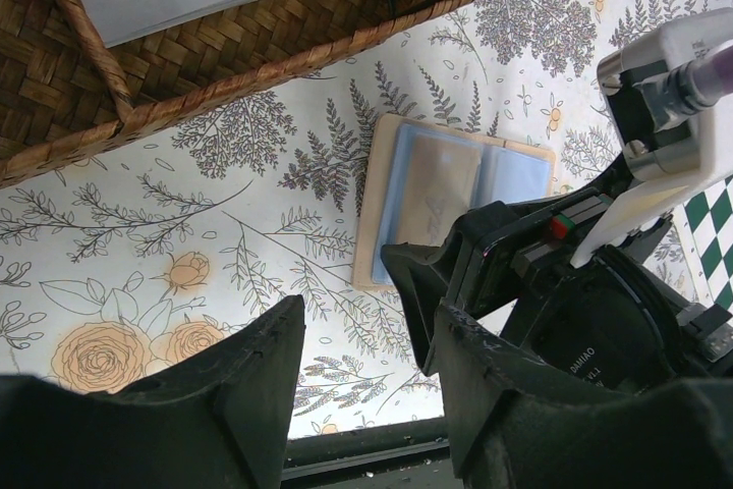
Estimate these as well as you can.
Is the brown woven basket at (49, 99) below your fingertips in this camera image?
No.

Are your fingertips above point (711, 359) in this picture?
Yes.

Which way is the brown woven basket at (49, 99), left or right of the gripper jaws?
Left.

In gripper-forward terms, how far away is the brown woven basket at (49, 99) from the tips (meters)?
0.076 meters.

